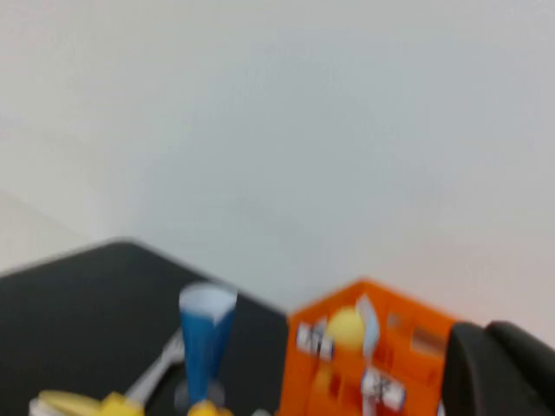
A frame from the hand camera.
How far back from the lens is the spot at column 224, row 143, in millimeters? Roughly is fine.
695
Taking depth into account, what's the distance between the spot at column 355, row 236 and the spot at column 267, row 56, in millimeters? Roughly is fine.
236
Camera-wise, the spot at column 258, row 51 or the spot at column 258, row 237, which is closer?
spot at column 258, row 51
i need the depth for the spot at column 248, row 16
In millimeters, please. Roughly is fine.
614
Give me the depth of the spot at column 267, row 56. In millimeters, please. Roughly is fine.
617
